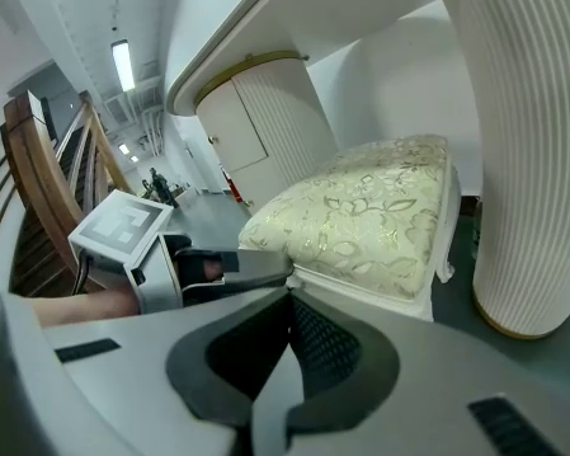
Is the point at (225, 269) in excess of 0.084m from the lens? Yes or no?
yes

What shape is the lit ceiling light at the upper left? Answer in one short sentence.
It is a long, narrow rectangle.

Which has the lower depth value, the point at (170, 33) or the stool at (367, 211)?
stool at (367, 211)

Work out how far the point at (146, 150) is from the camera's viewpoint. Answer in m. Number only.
4.192

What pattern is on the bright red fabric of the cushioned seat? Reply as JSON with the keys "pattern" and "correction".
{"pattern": "floral, with leaves", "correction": "The fabric is pale cream or yellowish, not bright red."}

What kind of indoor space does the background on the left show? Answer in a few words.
A hallway with a staircase

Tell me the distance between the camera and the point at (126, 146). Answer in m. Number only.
3.836

